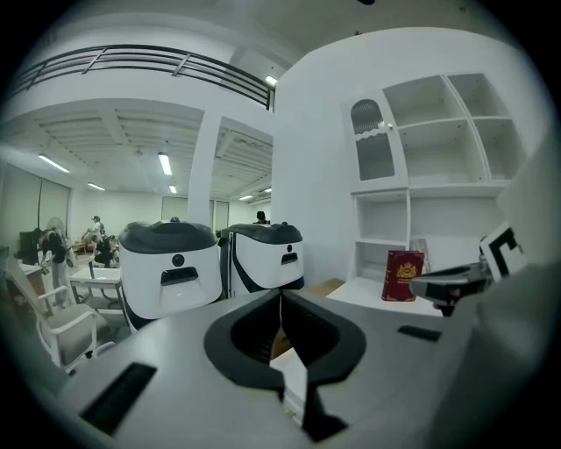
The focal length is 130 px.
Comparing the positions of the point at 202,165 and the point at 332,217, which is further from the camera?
the point at 202,165

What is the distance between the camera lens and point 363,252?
31.63 inches

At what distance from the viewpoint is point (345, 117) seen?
0.690 m

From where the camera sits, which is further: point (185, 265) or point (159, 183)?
point (159, 183)

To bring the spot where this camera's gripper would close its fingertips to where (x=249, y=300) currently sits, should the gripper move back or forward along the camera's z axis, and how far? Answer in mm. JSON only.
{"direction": "back", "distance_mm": 24}

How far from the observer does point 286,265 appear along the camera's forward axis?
944 millimetres

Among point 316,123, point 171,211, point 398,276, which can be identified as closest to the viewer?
point 398,276

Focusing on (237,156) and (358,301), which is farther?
(237,156)

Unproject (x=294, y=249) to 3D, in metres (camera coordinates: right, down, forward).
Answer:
(0.119, 0.200, 0.996)

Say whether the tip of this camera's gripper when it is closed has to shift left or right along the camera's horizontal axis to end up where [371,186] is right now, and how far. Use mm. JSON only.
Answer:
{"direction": "right", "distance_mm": 479}

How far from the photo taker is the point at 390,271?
0.469 metres

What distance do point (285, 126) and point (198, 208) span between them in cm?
158.7

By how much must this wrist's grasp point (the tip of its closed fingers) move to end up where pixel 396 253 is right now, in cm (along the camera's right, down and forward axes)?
(50.6, 8.1, 35.2)

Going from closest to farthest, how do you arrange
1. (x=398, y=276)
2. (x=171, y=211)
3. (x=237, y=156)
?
(x=398, y=276) → (x=237, y=156) → (x=171, y=211)

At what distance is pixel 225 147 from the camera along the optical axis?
228.9 centimetres

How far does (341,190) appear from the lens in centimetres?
103.3

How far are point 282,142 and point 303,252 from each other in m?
1.487

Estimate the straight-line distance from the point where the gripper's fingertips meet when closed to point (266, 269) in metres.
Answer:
0.772

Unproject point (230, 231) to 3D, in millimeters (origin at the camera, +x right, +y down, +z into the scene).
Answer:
(-400, 70, 1036)

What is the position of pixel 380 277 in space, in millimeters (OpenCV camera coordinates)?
(654, 350, 697)

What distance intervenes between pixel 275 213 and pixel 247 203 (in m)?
4.079

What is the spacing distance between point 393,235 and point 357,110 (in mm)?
840

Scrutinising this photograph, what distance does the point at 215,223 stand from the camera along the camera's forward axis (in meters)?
5.056

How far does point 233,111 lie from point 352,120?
1.592 meters

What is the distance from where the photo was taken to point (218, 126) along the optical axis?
4.392 feet

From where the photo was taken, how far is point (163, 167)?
2.391 m

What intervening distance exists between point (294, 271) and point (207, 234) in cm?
68.4
